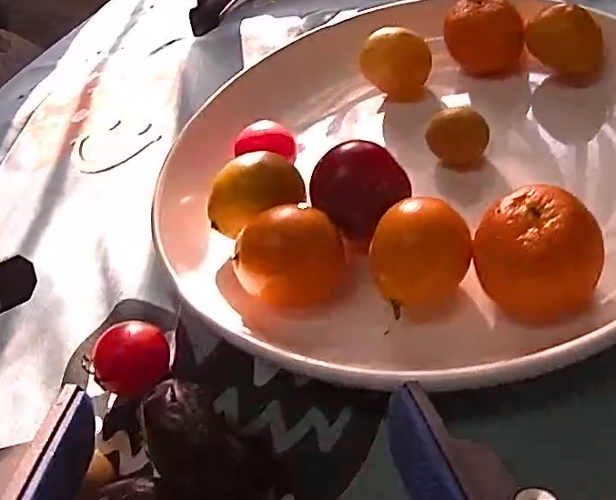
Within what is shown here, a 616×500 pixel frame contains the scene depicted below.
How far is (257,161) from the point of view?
22.6cm

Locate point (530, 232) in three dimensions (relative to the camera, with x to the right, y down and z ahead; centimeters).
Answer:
(6.9, -0.5, 16.4)

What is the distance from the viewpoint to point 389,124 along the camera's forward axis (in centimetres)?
28.4

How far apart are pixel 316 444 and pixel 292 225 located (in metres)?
0.075

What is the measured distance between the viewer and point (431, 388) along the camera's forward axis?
0.147 meters

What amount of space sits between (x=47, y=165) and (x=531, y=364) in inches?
14.39

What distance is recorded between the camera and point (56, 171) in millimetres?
376

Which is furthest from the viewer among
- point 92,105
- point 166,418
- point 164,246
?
point 92,105

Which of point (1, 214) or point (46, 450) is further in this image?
point (1, 214)

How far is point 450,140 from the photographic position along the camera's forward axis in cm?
23.5

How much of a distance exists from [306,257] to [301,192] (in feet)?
0.154

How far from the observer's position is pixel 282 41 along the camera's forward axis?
1.316 feet

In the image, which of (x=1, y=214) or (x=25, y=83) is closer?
(x=1, y=214)

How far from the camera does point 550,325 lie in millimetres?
170

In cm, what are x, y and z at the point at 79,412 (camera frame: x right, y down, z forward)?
(-4.6, 3.4, 10.5)

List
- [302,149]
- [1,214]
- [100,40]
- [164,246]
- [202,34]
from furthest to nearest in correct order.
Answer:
[100,40]
[202,34]
[1,214]
[302,149]
[164,246]

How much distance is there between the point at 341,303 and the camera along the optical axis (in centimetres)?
20.8

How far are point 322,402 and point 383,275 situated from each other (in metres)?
0.048

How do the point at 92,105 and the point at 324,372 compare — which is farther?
the point at 92,105

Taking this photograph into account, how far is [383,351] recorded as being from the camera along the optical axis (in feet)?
0.617

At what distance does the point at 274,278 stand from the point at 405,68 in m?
0.141

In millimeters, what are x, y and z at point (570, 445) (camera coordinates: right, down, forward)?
(80, 58, 149)

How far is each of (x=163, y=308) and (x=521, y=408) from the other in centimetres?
15.9
